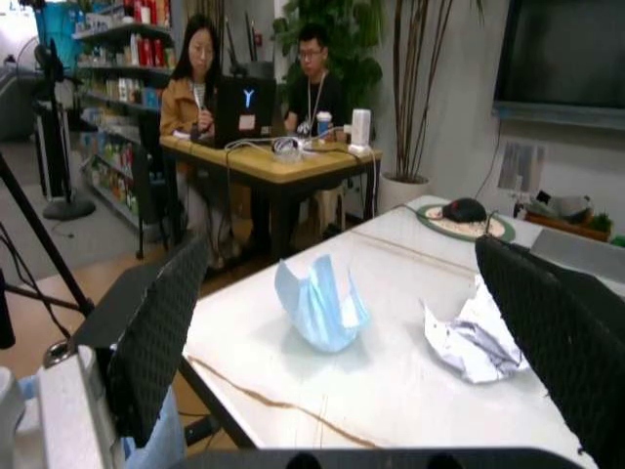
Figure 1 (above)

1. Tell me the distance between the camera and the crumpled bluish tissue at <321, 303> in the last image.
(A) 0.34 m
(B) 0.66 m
A
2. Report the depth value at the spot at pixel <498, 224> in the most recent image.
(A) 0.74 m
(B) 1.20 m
A
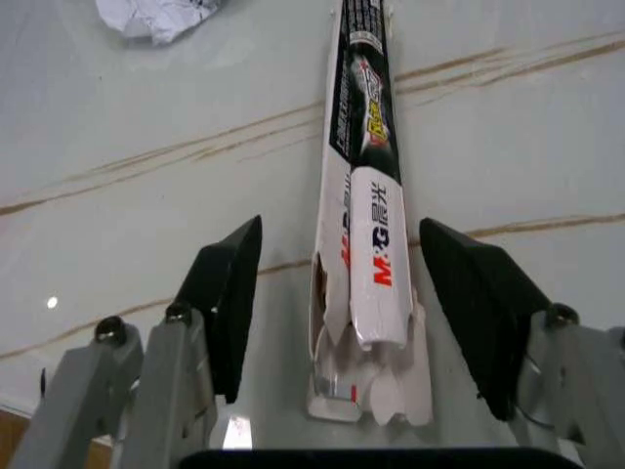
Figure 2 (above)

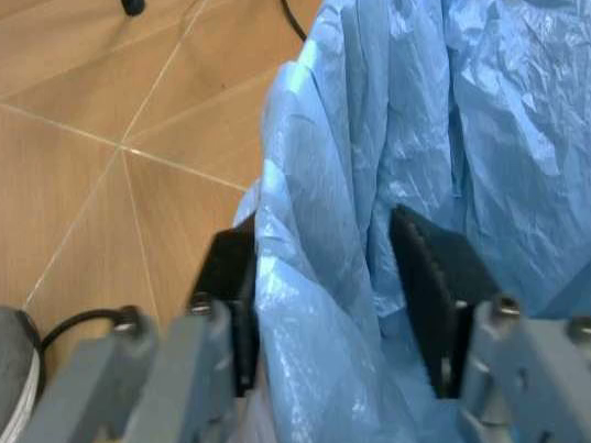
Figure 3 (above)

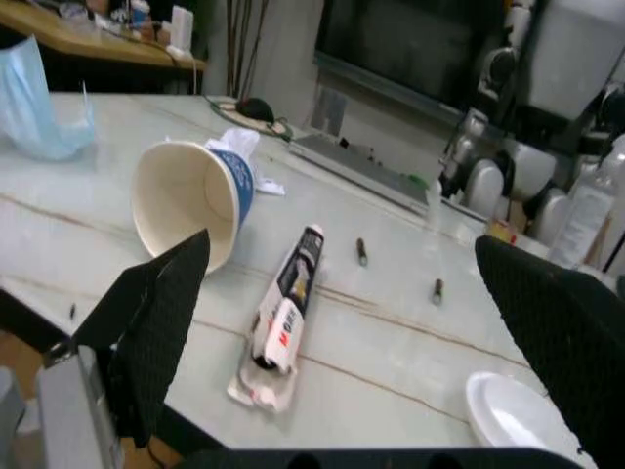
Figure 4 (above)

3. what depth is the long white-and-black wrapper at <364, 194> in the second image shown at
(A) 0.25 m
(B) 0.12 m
B
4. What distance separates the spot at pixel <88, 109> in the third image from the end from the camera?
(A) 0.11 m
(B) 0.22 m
B
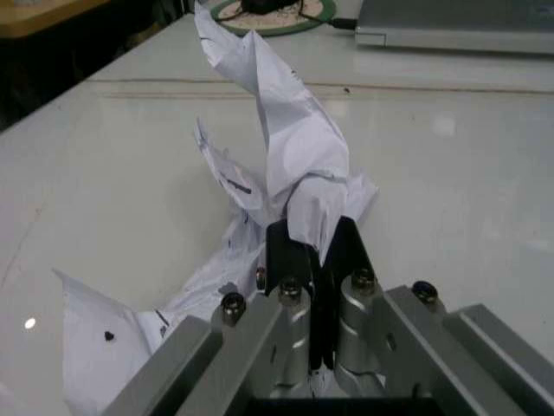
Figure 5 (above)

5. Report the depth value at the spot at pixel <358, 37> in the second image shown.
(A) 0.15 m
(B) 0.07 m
A
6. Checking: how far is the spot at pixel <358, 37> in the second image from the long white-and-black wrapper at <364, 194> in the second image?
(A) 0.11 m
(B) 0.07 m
B
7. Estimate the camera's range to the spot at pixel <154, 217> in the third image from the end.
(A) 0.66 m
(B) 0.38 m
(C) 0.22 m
B
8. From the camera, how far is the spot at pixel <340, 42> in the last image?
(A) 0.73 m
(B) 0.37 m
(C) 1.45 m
B
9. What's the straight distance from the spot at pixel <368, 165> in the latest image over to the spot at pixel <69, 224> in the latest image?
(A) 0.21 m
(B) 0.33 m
A
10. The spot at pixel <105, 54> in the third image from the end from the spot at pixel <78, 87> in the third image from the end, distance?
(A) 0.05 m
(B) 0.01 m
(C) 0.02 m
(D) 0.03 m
A
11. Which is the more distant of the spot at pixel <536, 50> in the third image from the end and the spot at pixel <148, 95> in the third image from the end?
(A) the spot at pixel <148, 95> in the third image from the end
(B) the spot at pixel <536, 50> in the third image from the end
A
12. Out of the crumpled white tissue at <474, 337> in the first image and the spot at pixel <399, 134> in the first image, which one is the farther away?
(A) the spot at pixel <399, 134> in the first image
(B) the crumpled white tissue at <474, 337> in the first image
A
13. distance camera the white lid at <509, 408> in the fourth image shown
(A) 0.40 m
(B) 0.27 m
B
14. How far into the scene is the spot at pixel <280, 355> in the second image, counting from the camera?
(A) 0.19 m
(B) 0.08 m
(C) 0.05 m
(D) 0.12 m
D
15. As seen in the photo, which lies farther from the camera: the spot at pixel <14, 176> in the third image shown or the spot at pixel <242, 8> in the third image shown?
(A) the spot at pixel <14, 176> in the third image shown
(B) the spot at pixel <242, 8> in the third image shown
B
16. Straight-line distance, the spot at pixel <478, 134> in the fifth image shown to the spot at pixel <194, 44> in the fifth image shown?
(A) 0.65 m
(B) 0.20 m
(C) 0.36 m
C
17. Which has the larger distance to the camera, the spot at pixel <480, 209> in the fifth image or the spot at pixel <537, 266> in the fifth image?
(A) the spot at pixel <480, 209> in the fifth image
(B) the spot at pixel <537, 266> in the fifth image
A
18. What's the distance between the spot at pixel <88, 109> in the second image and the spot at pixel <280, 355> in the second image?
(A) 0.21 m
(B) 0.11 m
A
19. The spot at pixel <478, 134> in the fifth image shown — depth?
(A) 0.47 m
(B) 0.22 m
B
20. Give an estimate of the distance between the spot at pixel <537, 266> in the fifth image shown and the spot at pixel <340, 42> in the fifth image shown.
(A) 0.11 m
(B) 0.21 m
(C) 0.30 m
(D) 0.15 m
C
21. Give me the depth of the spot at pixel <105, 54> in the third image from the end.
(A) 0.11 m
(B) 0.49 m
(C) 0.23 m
B
